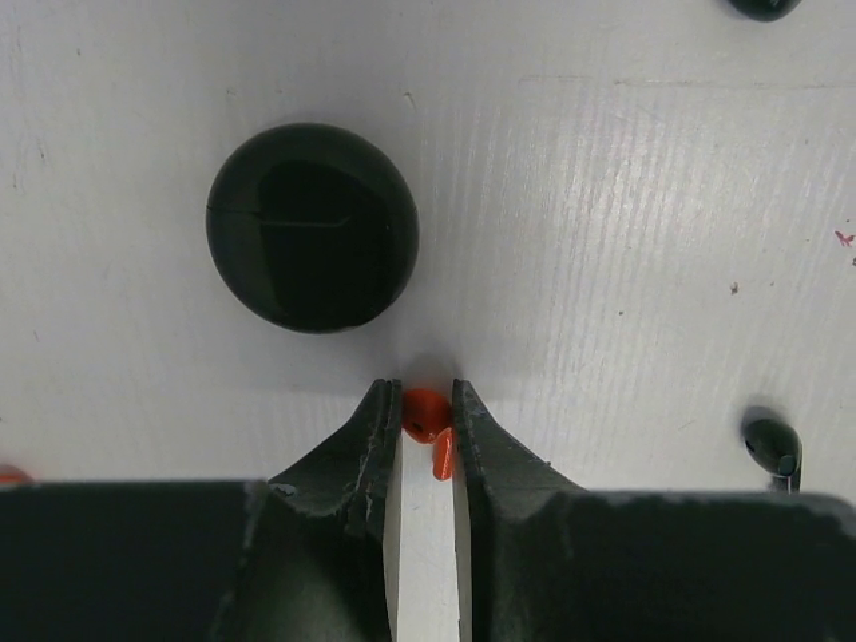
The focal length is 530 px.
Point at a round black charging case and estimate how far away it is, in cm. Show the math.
Pixel: (313, 226)
Opposite edges: (207, 228), (417, 228)
Span in pixels = 417 − 207 = 210 px
Physical span ≈ 4.6 cm
Distance from the camera = focal length × physical span ÷ span in pixels = 530 × 4.6 ÷ 210 = 11.6 cm
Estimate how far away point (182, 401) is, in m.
0.156
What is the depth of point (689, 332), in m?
0.140
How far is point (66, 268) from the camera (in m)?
0.139
